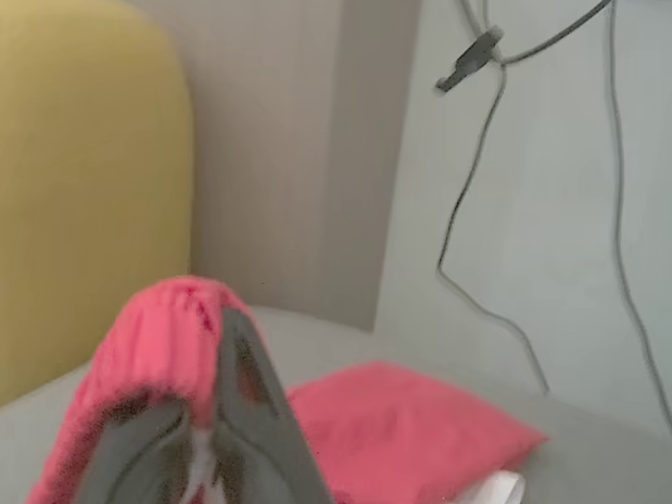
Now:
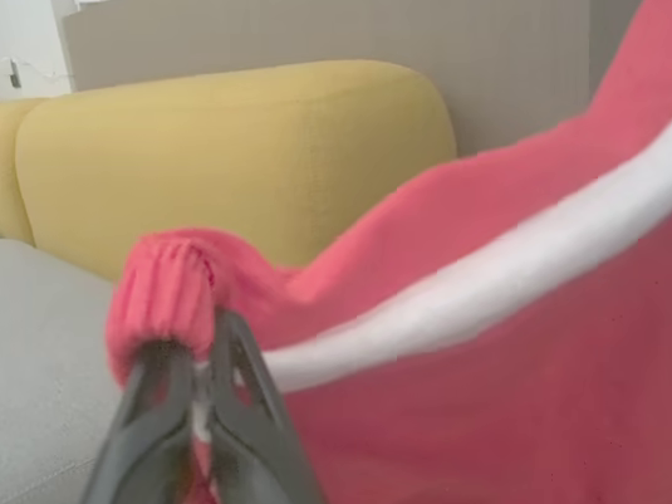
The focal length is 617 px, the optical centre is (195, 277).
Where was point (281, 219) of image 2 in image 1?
out of view
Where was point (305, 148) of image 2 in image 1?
out of view
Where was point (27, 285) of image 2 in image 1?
out of view
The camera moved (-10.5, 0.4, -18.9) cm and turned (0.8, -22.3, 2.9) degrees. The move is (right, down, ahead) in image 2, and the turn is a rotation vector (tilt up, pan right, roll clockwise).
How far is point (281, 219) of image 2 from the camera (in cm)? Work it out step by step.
Match in image 1: out of view, so can't triangulate
Estimated depth ≈ 78.0 cm
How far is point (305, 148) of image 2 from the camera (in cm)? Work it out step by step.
Match in image 1: out of view, so can't triangulate
Estimated depth ≈ 74.5 cm
